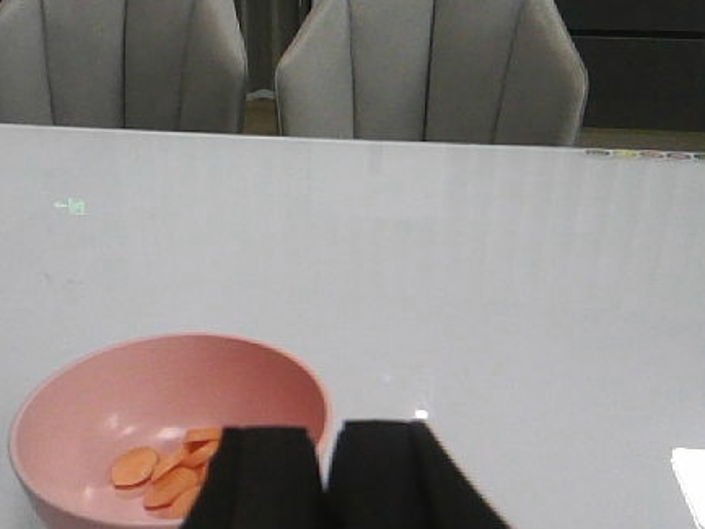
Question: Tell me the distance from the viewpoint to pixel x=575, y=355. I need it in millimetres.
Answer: 495

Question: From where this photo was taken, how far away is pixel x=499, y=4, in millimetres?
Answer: 1186

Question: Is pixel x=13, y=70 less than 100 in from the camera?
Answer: Yes.

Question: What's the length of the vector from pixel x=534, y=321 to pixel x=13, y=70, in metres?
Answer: 1.026

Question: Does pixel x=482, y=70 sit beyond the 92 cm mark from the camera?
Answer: Yes.

